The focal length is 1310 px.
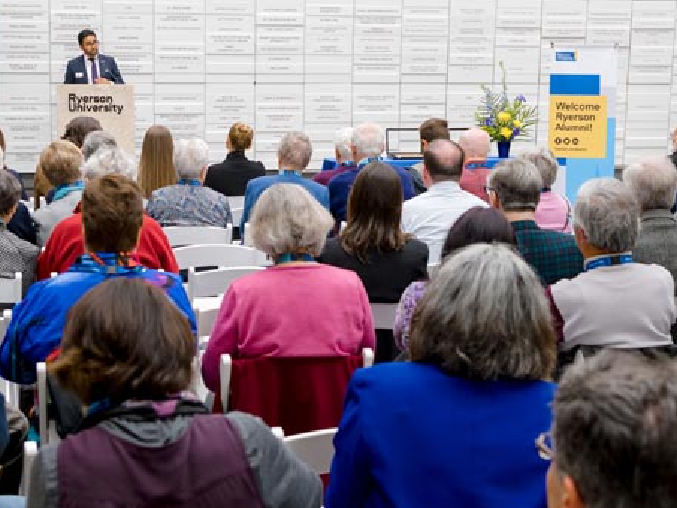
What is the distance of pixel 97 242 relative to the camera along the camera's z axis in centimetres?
432

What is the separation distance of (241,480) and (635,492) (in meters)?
1.10

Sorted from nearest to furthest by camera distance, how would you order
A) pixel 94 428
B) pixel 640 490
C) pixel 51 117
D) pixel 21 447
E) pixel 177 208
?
pixel 640 490 → pixel 94 428 → pixel 21 447 → pixel 177 208 → pixel 51 117

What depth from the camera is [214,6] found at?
12.7 metres

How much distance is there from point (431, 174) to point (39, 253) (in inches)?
87.7

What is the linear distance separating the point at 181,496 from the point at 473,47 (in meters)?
11.4

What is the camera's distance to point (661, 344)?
478 centimetres

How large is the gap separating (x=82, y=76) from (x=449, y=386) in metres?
9.26

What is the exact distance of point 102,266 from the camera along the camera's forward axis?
4.34 metres

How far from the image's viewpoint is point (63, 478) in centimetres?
242

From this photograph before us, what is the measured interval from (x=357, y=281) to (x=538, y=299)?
138 centimetres

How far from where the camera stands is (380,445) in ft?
9.08

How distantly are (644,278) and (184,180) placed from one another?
3.38 meters

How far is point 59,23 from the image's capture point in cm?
1228

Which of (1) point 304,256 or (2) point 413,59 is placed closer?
(1) point 304,256

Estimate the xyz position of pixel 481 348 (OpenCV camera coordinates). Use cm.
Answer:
(31, 21, 285)

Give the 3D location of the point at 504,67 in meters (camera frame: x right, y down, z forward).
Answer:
(1.68, -1.88, 13.33)

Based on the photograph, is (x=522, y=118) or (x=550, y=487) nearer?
(x=550, y=487)

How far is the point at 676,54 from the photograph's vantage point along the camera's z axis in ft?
45.7

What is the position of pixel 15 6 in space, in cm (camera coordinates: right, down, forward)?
(-299, -229, 1216)

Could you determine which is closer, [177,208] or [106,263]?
[106,263]

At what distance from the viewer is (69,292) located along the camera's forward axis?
414 centimetres

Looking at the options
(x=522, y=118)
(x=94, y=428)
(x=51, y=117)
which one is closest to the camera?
(x=94, y=428)
